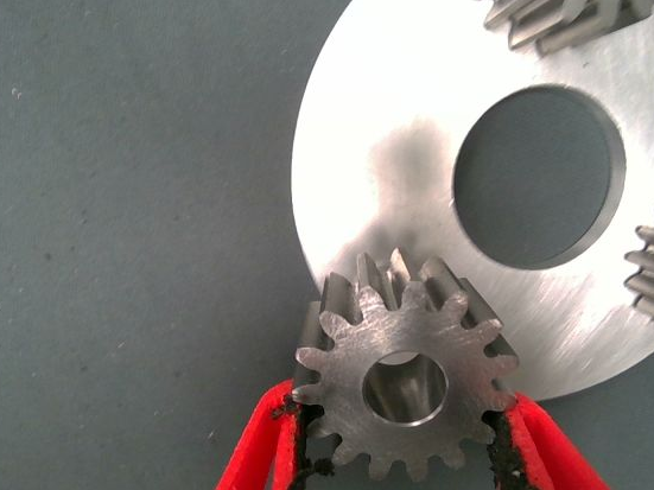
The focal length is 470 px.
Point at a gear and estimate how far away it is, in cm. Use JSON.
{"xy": [404, 368], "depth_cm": 9.8}
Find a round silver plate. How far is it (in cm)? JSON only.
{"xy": [408, 71], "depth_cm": 12.3}
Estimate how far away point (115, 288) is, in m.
0.139
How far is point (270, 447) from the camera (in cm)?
8.1
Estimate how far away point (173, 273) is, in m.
0.139
